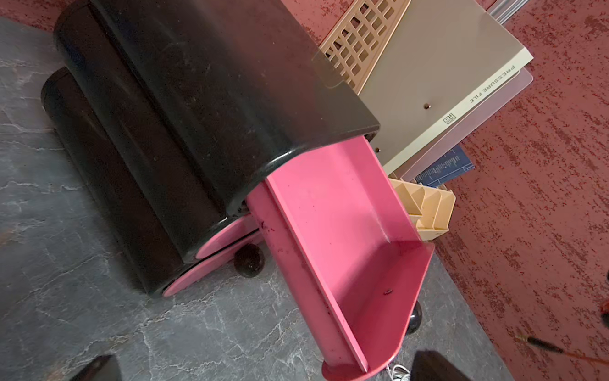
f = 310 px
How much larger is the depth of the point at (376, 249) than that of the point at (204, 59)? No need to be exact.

by 5 inches

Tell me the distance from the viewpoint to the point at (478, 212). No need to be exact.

Estimated at 29 inches.

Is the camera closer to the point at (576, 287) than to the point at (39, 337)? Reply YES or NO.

NO

